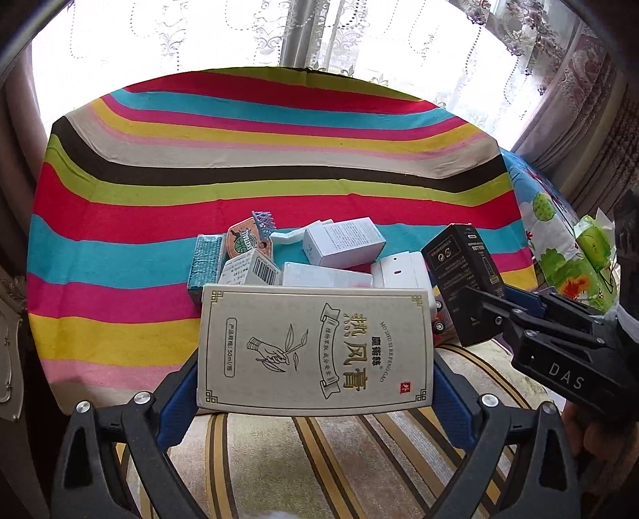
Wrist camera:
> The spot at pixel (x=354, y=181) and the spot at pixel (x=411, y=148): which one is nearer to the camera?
spot at pixel (x=354, y=181)
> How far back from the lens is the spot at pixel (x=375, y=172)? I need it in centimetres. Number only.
43.4
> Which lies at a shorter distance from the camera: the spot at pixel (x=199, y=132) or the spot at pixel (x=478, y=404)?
spot at pixel (x=478, y=404)
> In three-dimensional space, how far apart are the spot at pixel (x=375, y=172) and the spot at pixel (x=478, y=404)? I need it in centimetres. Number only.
44.9
